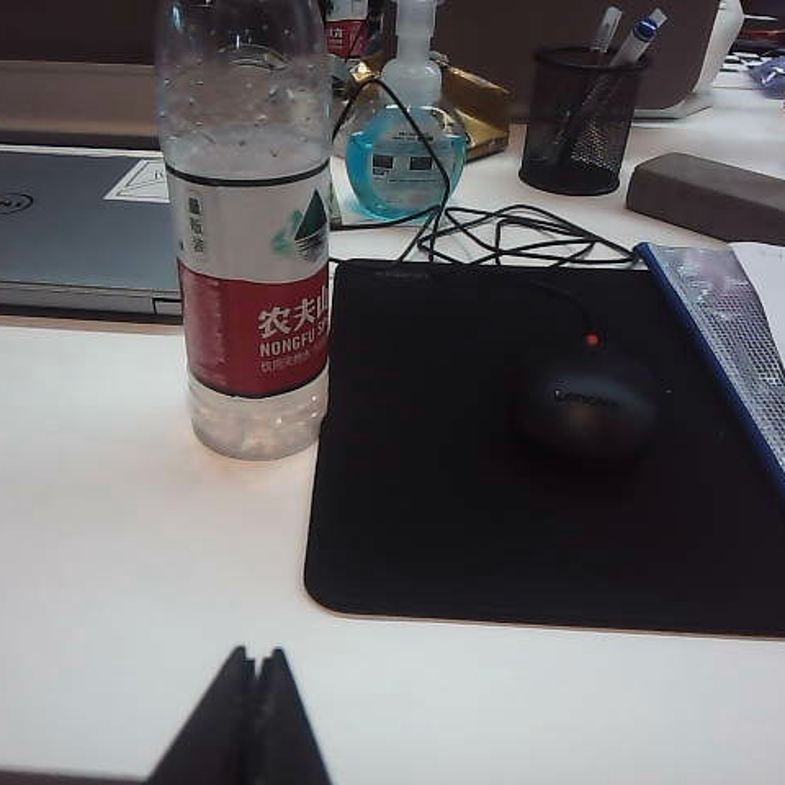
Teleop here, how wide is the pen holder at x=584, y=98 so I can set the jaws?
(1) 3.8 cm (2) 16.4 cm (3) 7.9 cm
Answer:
3
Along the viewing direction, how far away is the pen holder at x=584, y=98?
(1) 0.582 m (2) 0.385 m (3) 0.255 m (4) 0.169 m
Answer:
1
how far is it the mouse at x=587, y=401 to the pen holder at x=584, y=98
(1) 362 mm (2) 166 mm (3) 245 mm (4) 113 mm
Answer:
1
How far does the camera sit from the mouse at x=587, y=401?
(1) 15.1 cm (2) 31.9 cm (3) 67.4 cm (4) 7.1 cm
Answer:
2
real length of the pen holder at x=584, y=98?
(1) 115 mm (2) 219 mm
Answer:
1
